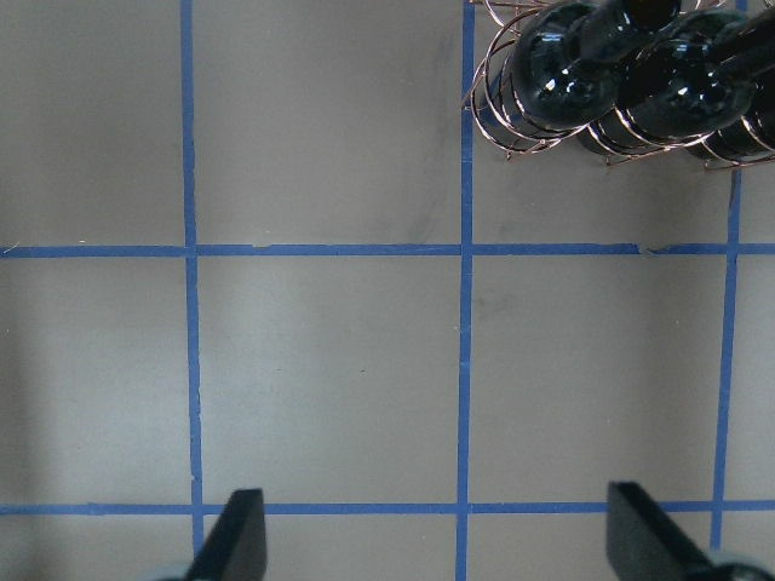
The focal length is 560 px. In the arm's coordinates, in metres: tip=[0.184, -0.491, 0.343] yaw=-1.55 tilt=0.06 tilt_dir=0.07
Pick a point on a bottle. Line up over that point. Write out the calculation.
Bottle: at (558, 81)
Where the gripper would land: (406, 343)
Offset right in the image ≈ 0.085 m
Offset up in the image ≈ 0.171 m
Image right, in the arm's axes = (cos(yaw), sin(yaw)) = (cos(-1.55), sin(-1.55)) = (0.021, -1.000)
Image up, in the arm's axes = (-sin(yaw), cos(yaw)) = (1.000, 0.021)
Move = offset right · image right + offset up · image up = 0.085 · (0.021, -1.000) + 0.171 · (1.000, 0.021) = (0.173, -0.081) m
Goal = tip + move = (0.184, -0.491) + (0.173, -0.081) = (0.357, -0.572) m
Length of the move = √(0.173² + (-0.081)²) = 0.191 m
Lined up to begin with (within 0.02 m)? 0.191 ≥ 0.02, so no
